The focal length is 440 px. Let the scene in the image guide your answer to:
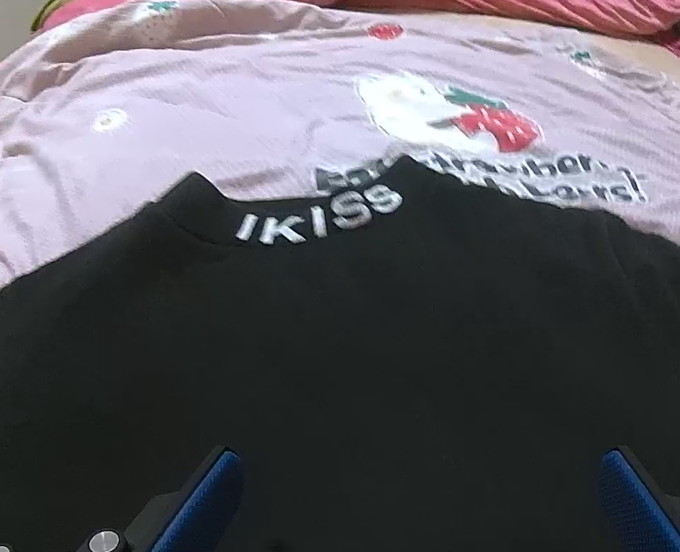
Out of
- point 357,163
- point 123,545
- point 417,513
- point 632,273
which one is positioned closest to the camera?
point 123,545

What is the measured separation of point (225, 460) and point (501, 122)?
331 millimetres

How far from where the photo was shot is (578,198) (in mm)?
261

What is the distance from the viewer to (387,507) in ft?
0.416

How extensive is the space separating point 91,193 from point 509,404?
288mm

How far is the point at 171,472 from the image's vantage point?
136 mm

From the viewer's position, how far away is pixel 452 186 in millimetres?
249

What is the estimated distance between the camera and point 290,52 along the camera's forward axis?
432 mm

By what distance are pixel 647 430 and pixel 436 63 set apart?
41.2 centimetres

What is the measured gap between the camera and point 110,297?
0.197 m

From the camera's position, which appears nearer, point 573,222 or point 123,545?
point 123,545

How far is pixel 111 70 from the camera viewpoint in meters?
0.398

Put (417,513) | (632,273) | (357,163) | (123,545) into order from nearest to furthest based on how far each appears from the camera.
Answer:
(123,545) < (417,513) < (632,273) < (357,163)

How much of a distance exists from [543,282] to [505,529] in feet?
0.400

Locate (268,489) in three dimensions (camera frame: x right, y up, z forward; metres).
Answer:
(-0.026, -0.070, 0.133)

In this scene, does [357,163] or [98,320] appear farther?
[357,163]

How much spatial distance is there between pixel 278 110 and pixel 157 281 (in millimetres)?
197

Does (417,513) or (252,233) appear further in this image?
(252,233)

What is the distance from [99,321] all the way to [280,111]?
0.744 feet

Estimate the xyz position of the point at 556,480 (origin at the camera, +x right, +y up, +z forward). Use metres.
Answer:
(0.077, -0.073, 0.130)

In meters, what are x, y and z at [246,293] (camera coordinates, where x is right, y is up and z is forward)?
(-0.044, -0.007, 0.202)

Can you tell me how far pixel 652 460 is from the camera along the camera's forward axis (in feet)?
0.427

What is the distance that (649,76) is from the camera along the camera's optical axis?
0.464 meters
